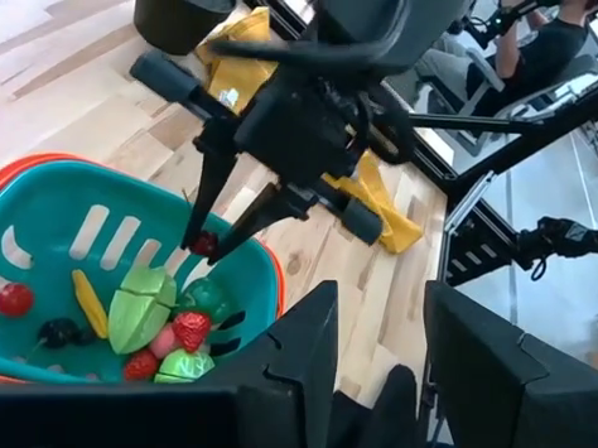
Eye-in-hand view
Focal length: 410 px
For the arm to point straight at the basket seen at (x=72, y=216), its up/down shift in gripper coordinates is 52 mm down.
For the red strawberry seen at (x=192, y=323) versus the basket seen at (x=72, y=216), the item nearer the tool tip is the red strawberry.
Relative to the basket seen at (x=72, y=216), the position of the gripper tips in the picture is lower.
